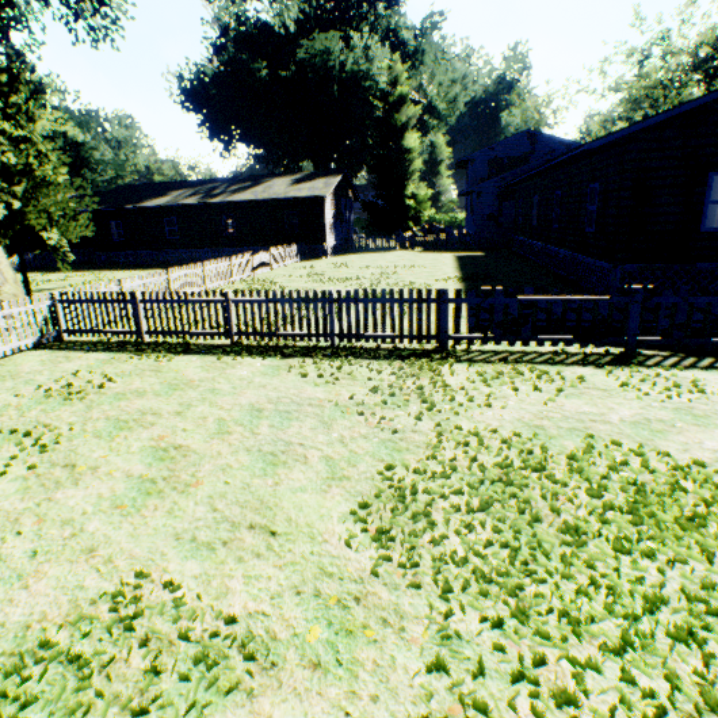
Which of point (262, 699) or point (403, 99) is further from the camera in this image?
point (403, 99)

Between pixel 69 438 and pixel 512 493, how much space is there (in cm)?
580

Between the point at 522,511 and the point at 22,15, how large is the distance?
115 feet

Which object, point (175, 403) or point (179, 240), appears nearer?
point (175, 403)

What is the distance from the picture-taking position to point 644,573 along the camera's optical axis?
365cm

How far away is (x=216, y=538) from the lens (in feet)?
13.3

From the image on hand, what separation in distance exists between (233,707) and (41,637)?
1510 mm

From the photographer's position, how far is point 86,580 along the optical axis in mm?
3617

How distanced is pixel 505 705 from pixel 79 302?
12028 mm

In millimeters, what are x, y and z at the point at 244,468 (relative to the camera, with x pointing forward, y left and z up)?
(5178, 1371, -1280)

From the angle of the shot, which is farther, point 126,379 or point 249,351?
point 249,351

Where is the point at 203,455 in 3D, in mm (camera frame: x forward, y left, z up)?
(5460, 1967, -1206)

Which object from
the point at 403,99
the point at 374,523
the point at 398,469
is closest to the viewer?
the point at 374,523

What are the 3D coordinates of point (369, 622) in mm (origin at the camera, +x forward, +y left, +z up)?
(3244, -63, -1876)

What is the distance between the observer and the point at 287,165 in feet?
143

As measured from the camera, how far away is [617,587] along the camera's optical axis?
11.6 ft

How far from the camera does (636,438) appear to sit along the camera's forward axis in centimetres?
566

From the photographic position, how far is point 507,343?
9247 millimetres

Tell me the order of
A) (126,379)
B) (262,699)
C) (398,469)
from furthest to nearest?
1. (126,379)
2. (398,469)
3. (262,699)

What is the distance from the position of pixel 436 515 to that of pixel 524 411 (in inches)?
110

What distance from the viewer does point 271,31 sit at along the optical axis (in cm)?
4161

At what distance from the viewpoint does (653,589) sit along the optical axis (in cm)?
350

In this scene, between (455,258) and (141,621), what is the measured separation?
2764 centimetres
